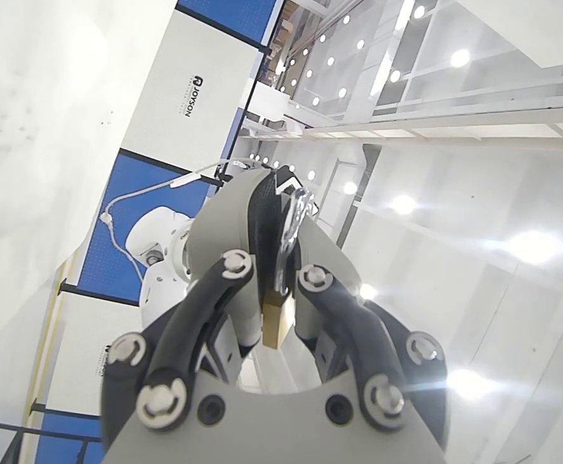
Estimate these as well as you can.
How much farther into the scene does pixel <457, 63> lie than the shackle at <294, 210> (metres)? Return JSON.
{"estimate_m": 4.27}
